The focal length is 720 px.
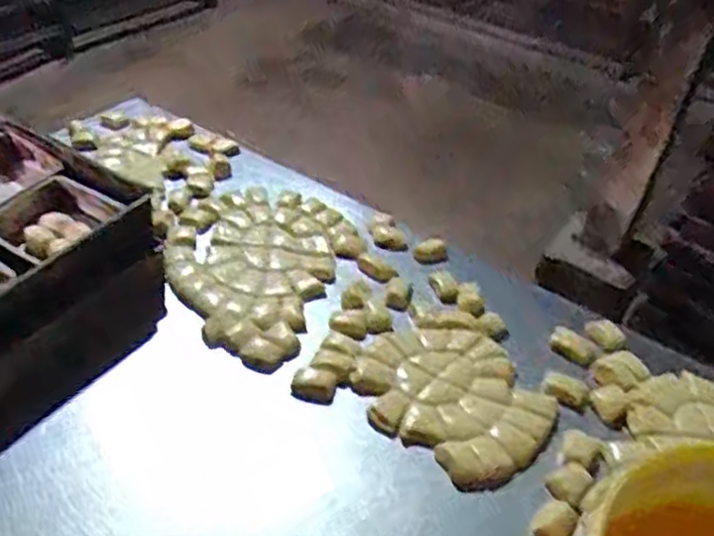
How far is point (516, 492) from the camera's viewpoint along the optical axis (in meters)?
0.666

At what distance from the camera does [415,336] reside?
79.9 centimetres

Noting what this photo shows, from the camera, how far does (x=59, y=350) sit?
696 millimetres

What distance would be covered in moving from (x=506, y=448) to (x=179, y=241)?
0.453m

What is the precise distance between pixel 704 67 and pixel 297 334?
1.211m

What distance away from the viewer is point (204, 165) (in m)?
1.019

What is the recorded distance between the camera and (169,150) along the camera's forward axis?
104.8 cm

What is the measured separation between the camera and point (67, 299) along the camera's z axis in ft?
2.311

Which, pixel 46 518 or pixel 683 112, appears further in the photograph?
pixel 683 112

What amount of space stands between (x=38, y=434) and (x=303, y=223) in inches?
16.31

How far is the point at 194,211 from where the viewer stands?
3.070 feet

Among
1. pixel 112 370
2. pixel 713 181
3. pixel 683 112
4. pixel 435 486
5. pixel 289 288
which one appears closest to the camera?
pixel 435 486

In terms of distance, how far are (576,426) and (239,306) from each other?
0.374m

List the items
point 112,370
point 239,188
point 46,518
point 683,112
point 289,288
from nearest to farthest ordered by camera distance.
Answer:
point 46,518, point 112,370, point 289,288, point 239,188, point 683,112

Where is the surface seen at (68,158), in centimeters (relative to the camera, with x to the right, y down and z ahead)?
(-35.3, -13.4, 87.2)

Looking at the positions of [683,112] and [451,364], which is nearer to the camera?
[451,364]

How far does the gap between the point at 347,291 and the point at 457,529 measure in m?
0.302

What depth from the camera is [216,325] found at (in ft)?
2.555

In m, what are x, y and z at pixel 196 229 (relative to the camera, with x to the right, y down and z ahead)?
(-0.203, -0.048, 0.908)

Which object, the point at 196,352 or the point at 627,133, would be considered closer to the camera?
the point at 196,352

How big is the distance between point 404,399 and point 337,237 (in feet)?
0.854

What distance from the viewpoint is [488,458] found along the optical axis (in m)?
0.687

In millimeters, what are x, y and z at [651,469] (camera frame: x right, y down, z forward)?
(200, 137, 504)
